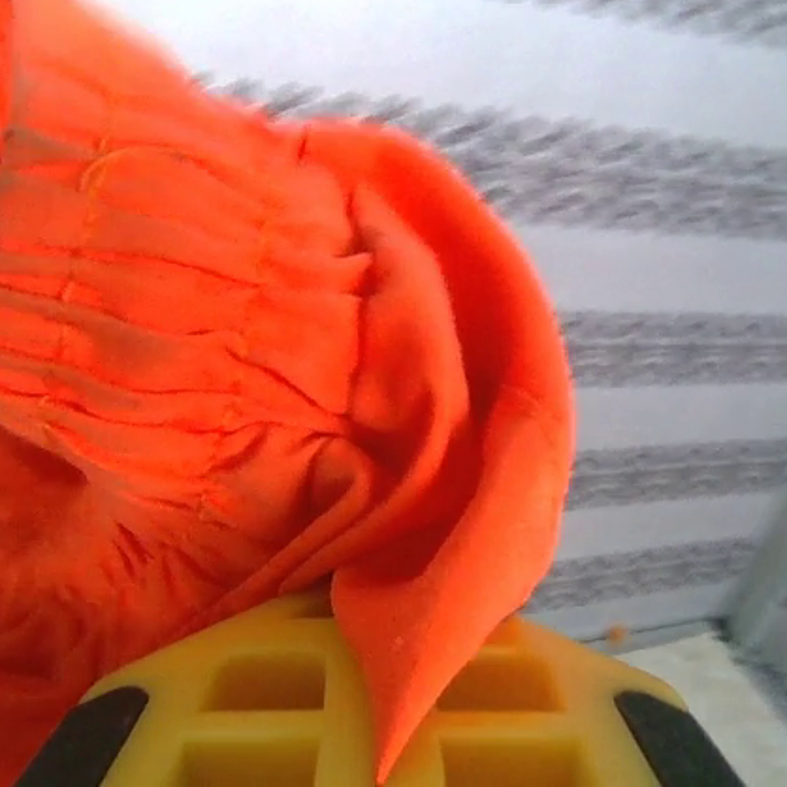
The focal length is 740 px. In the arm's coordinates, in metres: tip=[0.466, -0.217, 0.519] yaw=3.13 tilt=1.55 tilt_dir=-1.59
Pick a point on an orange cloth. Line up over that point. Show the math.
Orange cloth: pixel (243, 362)
Spot straight below the gripper: (381, 611)
Gap right in the picture ≈ -0.023 m
Gap up in the picture ≈ 0.017 m
Picture right, in the arm's axes = (cos(yaw), sin(yaw)) = (cos(3.13), sin(3.13)) = (-1.000, 0.012)
Picture up, in the arm's axes = (-sin(yaw), cos(yaw)) = (-0.012, -1.000)
Move = gap right × picture right + gap up × picture up = -0.023 × (-1.000, 0.012) + 0.017 × (-0.012, -1.000) = (0.023, -0.017) m
Goal = tip + move = (0.466, -0.217) + (0.023, -0.017) = (0.489, -0.234) m
Length of the move = √(0.023² + (-0.017)²) = 0.029 m
Lined up to begin with (within 0.02 m)? 0.029 ≥ 0.02, so no
